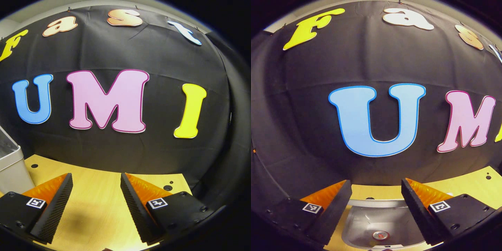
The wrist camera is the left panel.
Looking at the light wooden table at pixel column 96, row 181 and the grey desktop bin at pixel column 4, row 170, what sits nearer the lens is the grey desktop bin.
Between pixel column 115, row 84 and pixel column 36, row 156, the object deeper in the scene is pixel column 36, row 156.
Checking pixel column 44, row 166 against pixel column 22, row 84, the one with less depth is pixel column 22, row 84.
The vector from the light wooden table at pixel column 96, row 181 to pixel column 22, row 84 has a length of 837 mm.
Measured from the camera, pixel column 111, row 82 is 463 mm away.
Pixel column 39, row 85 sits 445 mm from the camera.
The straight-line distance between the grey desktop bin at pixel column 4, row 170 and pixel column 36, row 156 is 593 mm.
